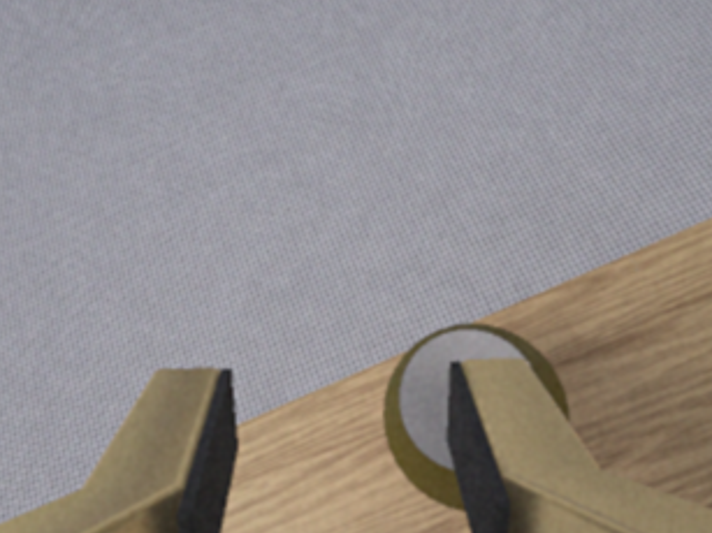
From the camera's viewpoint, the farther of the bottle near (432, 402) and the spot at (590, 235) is the spot at (590, 235).
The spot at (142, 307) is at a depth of one hundred thirty-two centimetres.
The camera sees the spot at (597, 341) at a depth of twenty-four centimetres.
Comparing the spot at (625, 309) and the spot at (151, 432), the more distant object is the spot at (625, 309).
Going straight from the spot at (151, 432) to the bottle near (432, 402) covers eight centimetres.
